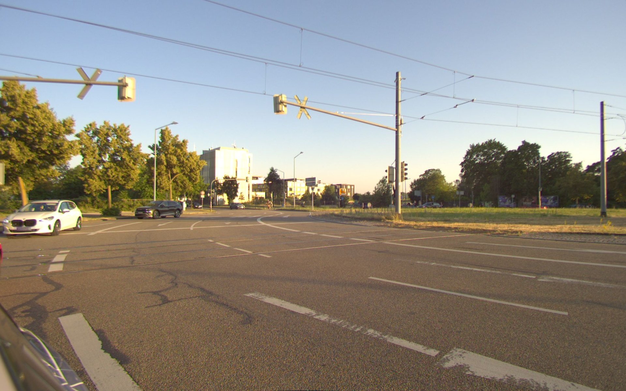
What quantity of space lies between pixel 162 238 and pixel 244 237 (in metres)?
3.13

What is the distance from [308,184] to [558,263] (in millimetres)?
42327

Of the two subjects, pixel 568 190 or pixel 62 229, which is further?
pixel 568 190

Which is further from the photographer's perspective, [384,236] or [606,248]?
[384,236]

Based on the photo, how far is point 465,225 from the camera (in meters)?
16.8

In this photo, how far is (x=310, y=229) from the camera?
53.3ft

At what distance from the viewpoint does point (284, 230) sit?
51.2 feet

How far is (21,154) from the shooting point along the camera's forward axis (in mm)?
20308

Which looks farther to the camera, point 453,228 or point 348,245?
point 453,228

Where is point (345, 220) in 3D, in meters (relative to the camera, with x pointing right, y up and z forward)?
(2.58, -1.71, 22.24)

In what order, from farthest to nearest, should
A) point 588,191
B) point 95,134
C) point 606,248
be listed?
1. point 588,191
2. point 95,134
3. point 606,248

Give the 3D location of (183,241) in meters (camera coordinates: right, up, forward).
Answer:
(-4.62, -1.70, 12.08)

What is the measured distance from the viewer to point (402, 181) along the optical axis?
63.3 ft

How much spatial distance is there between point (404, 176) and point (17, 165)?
24.7 metres

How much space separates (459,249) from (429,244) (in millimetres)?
1070

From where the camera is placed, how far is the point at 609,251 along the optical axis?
8547 millimetres

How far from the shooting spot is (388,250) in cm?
919

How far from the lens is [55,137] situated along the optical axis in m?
21.5

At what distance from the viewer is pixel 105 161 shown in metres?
30.7

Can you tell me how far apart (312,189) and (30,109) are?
33.0 meters

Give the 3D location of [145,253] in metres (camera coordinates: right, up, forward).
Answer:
(-4.64, -1.64, 9.30)

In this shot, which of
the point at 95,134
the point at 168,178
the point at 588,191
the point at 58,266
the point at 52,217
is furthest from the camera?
the point at 588,191

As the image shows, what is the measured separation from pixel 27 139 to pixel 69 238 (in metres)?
11.2
